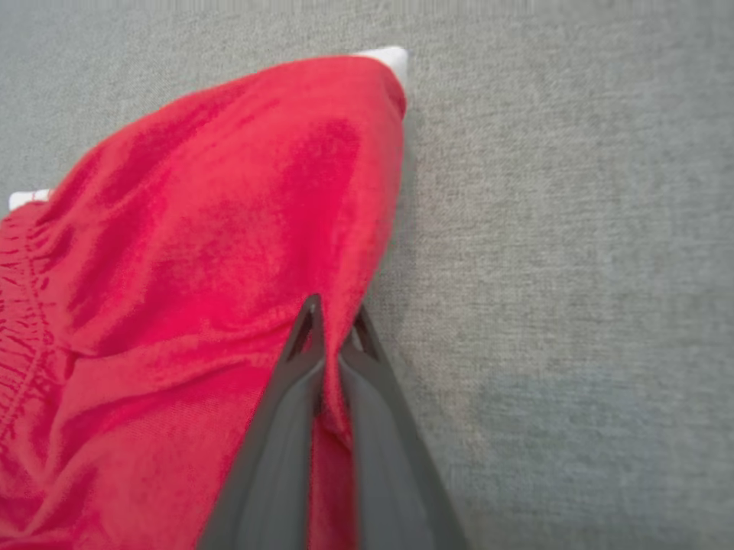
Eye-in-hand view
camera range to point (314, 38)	0.14 m.
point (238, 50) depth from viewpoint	0.15 m.
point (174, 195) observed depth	0.11 m.
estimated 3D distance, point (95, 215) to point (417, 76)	0.12 m.
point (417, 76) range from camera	0.13 m.
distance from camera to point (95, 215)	0.11 m.
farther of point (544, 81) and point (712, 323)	Point (544, 81).
